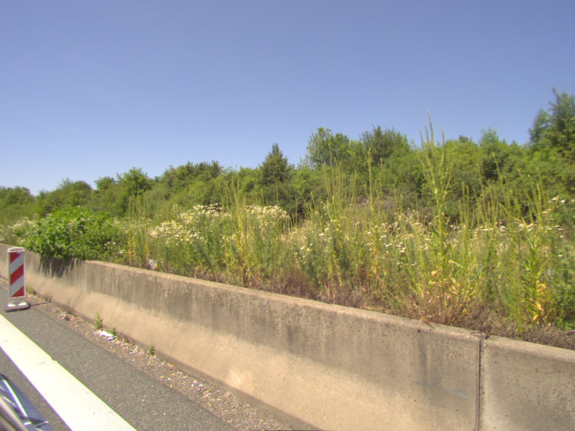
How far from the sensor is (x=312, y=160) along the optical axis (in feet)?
154

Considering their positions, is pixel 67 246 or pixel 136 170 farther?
pixel 136 170

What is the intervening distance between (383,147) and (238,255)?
29520 millimetres

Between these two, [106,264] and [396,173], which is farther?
[396,173]

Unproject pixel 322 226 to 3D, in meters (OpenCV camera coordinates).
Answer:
(0.40, 0.12, 4.07)

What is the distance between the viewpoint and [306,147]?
165 ft

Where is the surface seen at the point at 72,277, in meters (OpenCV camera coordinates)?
(-3.82, 1.07, 6.46)

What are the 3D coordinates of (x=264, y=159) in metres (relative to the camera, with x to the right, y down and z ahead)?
(-2.63, -6.25, 41.23)

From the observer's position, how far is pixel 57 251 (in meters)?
6.68

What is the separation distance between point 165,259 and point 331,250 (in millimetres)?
2698

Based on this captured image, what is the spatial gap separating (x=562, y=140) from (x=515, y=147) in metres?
3.38

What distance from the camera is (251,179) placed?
44.4 m

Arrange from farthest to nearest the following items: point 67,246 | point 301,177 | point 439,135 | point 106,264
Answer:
point 301,177 → point 67,246 → point 106,264 → point 439,135

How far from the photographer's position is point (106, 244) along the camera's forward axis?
654 centimetres

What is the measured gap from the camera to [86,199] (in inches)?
3124

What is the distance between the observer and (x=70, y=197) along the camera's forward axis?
7534 centimetres

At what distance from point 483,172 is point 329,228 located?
23.8m

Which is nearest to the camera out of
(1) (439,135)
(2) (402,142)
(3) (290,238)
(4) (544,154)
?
(1) (439,135)

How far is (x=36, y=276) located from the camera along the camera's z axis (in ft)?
25.7

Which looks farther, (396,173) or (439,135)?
(396,173)

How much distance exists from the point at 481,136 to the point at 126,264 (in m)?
31.7

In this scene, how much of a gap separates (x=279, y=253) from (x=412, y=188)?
1002 inches

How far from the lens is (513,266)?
289 centimetres
